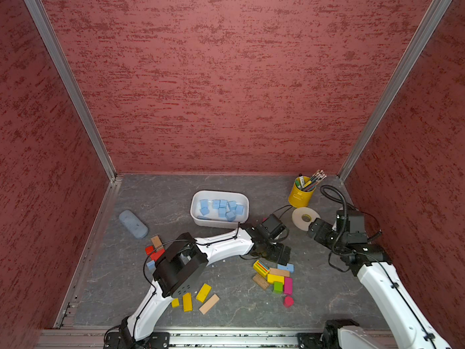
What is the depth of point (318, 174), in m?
0.993
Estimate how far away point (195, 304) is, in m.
0.834
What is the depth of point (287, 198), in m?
1.145
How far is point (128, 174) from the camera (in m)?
1.249
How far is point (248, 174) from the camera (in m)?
1.255
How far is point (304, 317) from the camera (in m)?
0.816
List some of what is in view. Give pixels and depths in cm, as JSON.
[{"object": "magenta long block", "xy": [288, 282], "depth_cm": 88.1}, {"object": "long tan wooden block", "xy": [210, 303], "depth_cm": 82.9}, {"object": "pens in can", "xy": [319, 176], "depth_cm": 99.5}, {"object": "brown wooden block", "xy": [262, 281], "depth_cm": 88.0}, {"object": "magenta cylinder block", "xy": [288, 301], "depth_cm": 82.8}, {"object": "yellow block right cluster", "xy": [270, 278], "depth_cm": 88.6}]
